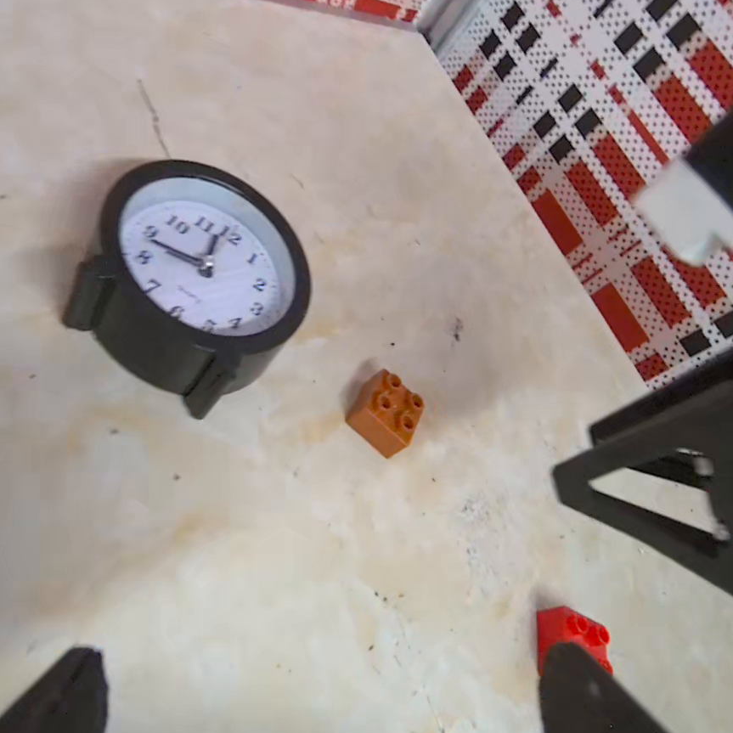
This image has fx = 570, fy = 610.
To grasp the black clock, what opening width is needed? No need to be exact. Tell me briefly.

4 in wide.

What's the depth of the black clock in this frame? No need to be exact. Tell me briefly.

Maybe 11 in.

